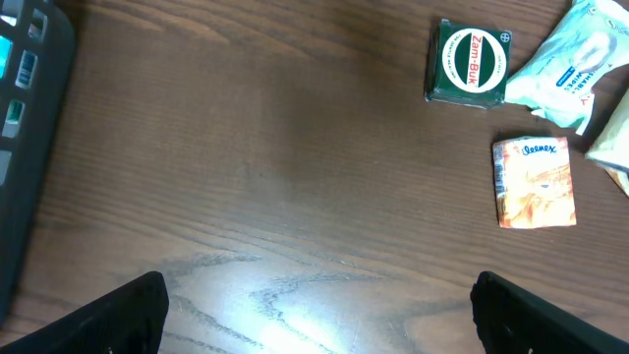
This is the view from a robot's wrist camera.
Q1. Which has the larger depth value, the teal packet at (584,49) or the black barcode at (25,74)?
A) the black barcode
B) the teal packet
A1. B

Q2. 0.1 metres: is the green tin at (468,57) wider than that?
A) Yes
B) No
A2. B

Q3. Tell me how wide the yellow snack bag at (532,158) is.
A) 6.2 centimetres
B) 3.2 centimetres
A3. A

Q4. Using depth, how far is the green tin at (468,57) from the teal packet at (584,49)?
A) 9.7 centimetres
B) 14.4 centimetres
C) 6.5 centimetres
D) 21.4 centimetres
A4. A

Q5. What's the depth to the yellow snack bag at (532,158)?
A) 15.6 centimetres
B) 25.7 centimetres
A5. B

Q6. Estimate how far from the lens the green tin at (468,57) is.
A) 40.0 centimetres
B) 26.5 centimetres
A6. B

